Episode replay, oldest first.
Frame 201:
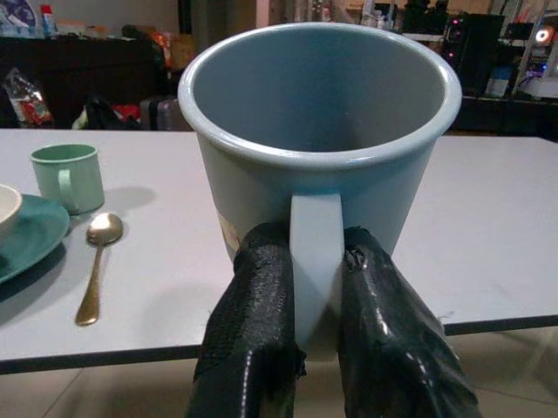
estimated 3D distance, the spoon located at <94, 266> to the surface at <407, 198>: 38 centimetres
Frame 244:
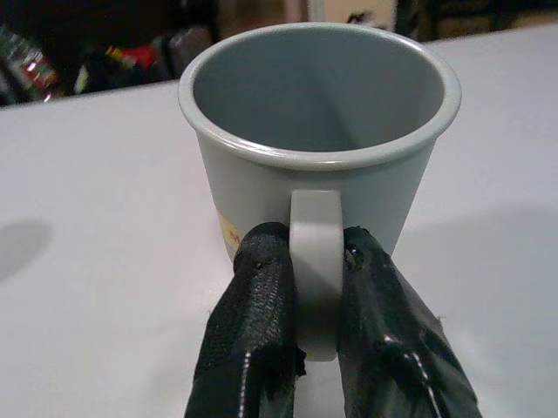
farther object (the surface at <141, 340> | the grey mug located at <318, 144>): The surface at <141, 340>
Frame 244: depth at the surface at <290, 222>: 8 centimetres
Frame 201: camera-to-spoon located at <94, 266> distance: 39 centimetres
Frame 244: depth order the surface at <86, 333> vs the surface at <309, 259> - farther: The surface at <86, 333>
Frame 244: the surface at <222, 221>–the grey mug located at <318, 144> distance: 7 centimetres
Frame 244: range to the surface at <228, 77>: 13 centimetres
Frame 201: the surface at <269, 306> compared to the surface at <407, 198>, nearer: The surface at <269, 306>
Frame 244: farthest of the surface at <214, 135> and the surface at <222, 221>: The surface at <222, 221>
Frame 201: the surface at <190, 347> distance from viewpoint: 31 centimetres
